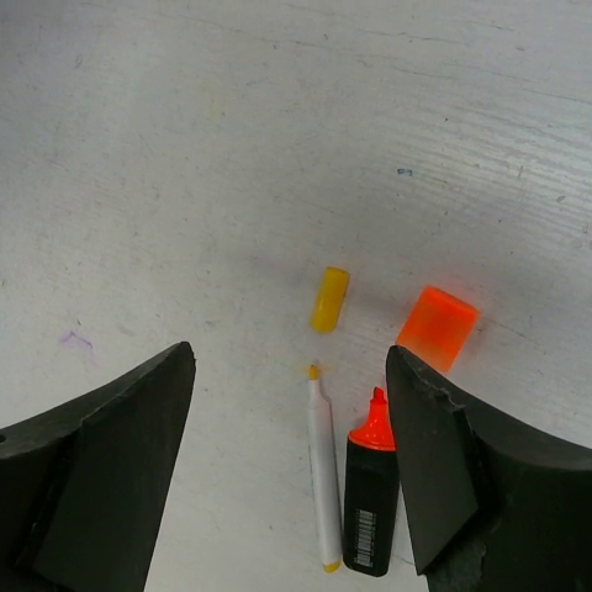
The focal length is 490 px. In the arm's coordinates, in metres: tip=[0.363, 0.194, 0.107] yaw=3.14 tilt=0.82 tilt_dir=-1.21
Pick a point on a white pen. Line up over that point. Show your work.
White pen: pixel (321, 413)
Spot straight below the gripper: (364, 314)
Gap right in the picture ≈ -0.021 m
Gap up in the picture ≈ -0.052 m
Picture right, in the arm's axes = (cos(yaw), sin(yaw)) = (cos(3.14), sin(3.14)) = (-1.000, 0.002)
Picture up, in the arm's axes = (-sin(yaw), cos(yaw)) = (-0.002, -1.000)
Move = gap right * picture right + gap up * picture up = -0.021 * (-1.000, 0.002) + (-0.052) * (-0.002, -1.000) = (0.021, 0.052) m
Target = tip + move = (0.363, 0.194) + (0.021, 0.052) = (0.384, 0.246) m
Length of the move = sqrt(0.021^2 + 0.052^2) = 0.056 m
Lined up already (within 0.02 m)? 0.056 >= 0.02, so no
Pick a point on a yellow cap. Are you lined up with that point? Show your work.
Yellow cap: pixel (334, 284)
Spot straight below the gripper: (364, 314)
Gap right in the picture ≈ -0.014 m
Gap up in the picture ≈ 0.014 m
Picture right, in the arm's axes = (cos(yaw), sin(yaw)) = (cos(3.14), sin(3.14)) = (-1.000, 0.002)
Picture up, in the arm's axes = (-sin(yaw), cos(yaw)) = (-0.002, -1.000)
Move = gap right * picture right + gap up * picture up = -0.014 * (-1.000, 0.002) + 0.014 * (-0.002, -1.000) = (0.014, -0.014) m
Target = tip + move = (0.363, 0.194) + (0.014, -0.014) = (0.377, 0.180) m
Length of the move = sqrt(0.014^2 + (-0.014)^2) = 0.01980 m
Lined up (within 0.02 m)? 0.01980 < 0.02, so yes
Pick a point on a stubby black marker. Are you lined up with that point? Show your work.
Stubby black marker: pixel (373, 469)
Spot straight below the gripper: (364, 314)
Gap right in the picture ≈ 0.009 m
Gap up in the picture ≈ -0.072 m
Picture right, in the arm's axes = (cos(yaw), sin(yaw)) = (cos(3.14), sin(3.14)) = (-1.000, 0.002)
Picture up, in the arm's axes = (-sin(yaw), cos(yaw)) = (-0.002, -1.000)
Move = gap right * picture right + gap up * picture up = 0.009 * (-1.000, 0.002) + (-0.072) * (-0.002, -1.000) = (-0.009, 0.072) m
Target = tip + move = (0.363, 0.194) + (-0.009, 0.072) = (0.354, 0.266) m
Length of the move = sqrt((-0.009)^2 + 0.072^2) = 0.073 m
Lined up (within 0.02 m)? 0.073 >= 0.02, so no
